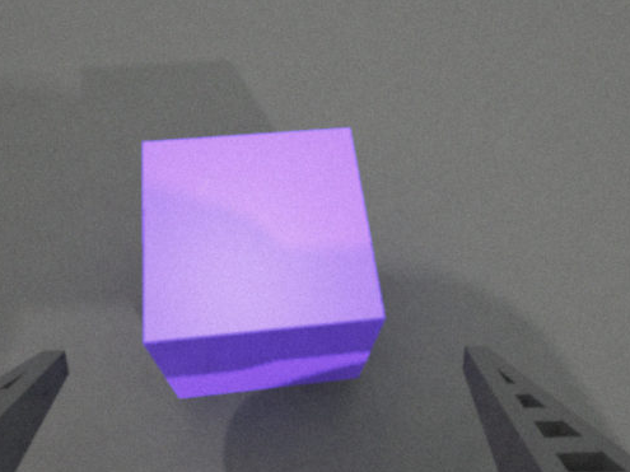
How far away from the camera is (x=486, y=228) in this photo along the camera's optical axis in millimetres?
179

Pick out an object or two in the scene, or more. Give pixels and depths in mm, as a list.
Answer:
- block (256,261): 120 mm

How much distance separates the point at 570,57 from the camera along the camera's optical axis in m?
0.213

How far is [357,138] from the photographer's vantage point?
0.631 feet

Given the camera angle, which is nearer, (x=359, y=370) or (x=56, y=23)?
(x=359, y=370)

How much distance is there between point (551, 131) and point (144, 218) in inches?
5.42

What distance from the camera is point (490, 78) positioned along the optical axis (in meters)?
0.207

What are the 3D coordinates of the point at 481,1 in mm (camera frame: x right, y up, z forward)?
(61, 86, 224)

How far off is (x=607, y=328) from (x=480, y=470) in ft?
0.180

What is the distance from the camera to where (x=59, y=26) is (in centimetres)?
20.7

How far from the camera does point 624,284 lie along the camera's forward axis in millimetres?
173

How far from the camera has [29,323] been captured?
0.159m

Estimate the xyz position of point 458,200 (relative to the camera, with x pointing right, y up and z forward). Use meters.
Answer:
(0.044, 0.011, 0.183)

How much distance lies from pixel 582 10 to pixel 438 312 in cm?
13.5

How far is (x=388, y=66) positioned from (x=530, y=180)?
6.1 cm

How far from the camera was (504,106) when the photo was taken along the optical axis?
201 millimetres

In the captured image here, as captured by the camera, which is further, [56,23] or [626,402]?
[56,23]

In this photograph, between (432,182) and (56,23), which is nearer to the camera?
(432,182)
